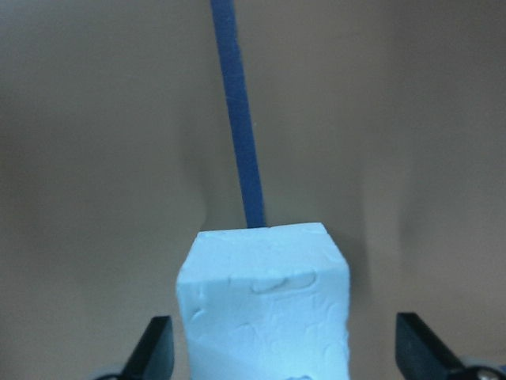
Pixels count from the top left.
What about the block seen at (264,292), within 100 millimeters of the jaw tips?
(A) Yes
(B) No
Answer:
(A) Yes
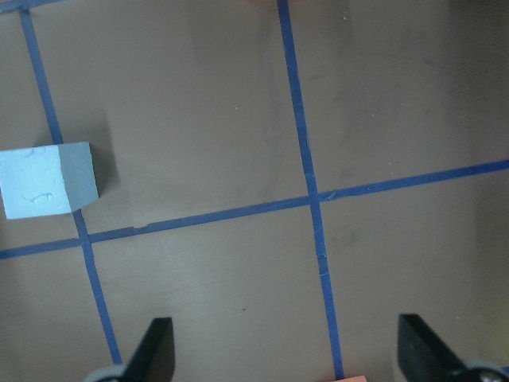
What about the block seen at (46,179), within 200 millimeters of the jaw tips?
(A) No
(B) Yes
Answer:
(A) No
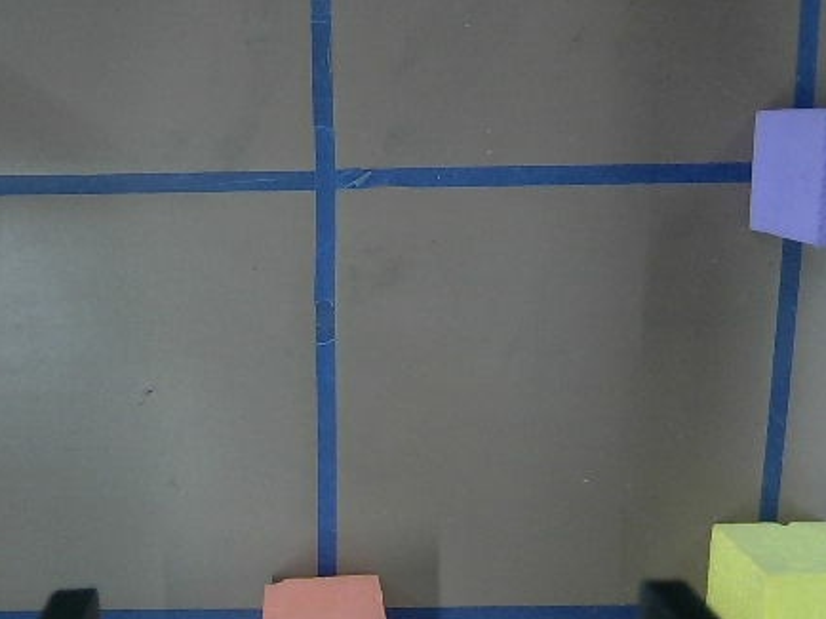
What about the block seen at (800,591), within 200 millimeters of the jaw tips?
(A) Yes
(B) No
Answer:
(B) No
